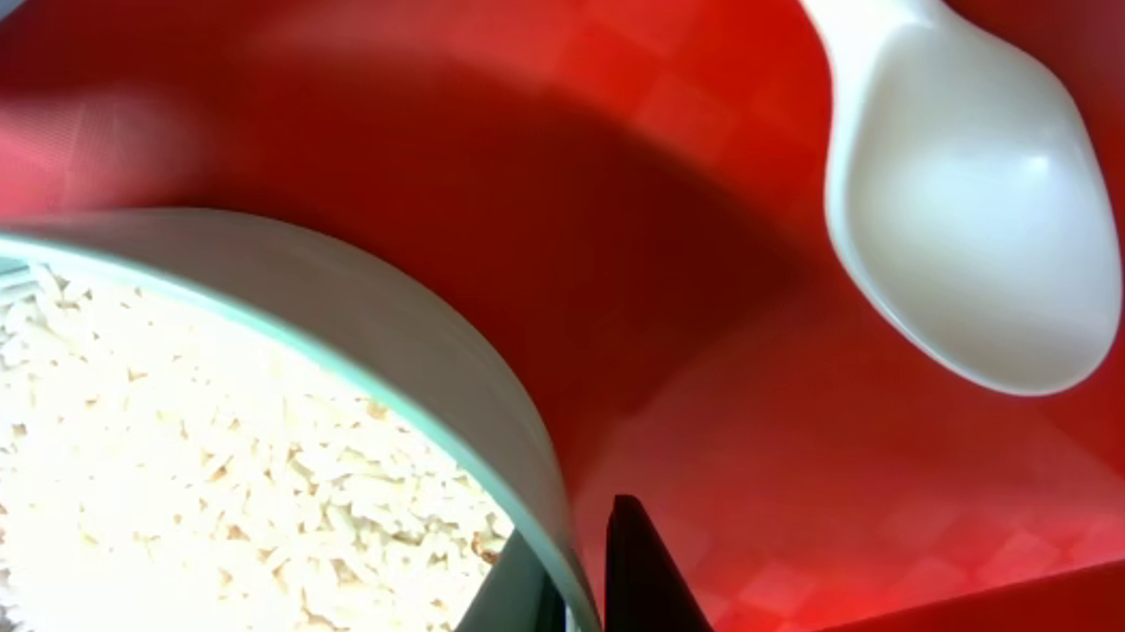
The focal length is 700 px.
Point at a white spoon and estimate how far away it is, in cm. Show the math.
Pixel: (971, 230)
Edge pixels: (827, 163), (1069, 99)
Apparent size = √((1069 - 827)² + (163 - 99)²) = 250 px
Real size ≈ 3.2 cm
Distance = focal length × real size / apparent size = 700 × 3.2 / 250 = 9.0 cm
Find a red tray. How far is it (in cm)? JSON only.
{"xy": [496, 82], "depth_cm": 8.9}
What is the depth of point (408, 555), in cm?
10.3
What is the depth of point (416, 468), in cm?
10.1
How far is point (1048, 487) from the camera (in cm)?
12.2
